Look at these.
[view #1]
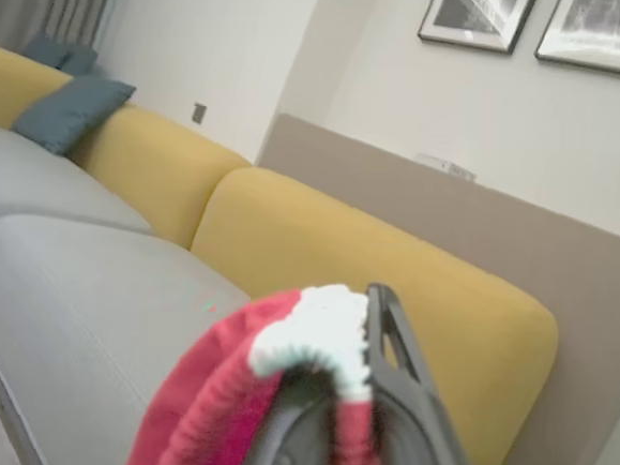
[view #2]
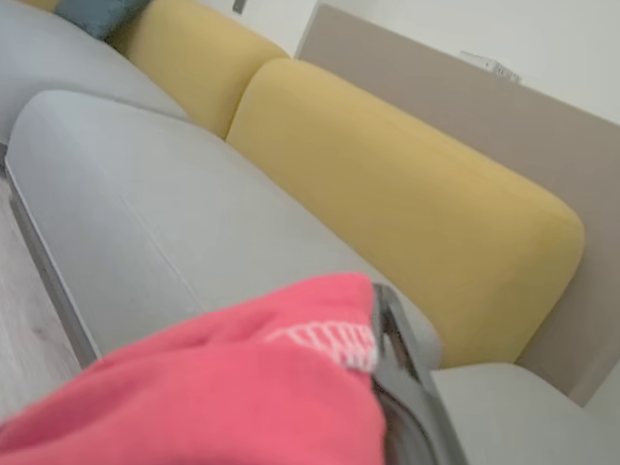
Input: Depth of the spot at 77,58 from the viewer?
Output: 1.87 m
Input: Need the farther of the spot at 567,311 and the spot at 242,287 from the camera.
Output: The spot at 567,311
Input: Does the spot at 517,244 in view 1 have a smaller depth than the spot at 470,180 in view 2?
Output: No
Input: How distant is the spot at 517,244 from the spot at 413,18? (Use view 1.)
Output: 1.17 m
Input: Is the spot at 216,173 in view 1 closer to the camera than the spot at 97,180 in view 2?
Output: No
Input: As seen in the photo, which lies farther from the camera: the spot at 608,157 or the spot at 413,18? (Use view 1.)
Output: The spot at 413,18
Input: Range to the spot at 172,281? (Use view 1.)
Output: 1.30 m
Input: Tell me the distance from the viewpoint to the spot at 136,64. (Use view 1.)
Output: 3.17 m
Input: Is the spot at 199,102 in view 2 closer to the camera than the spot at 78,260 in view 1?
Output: No
